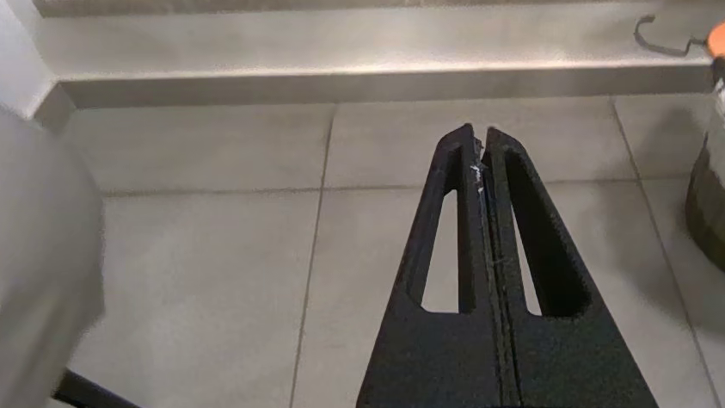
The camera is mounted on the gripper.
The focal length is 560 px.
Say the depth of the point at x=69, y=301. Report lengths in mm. 314mm
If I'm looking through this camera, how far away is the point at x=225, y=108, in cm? 120.2cm
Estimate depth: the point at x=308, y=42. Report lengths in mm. 1087mm
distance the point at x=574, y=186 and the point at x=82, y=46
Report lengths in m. 0.974m
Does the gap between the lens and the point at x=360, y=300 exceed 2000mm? no
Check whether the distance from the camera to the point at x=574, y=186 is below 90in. yes
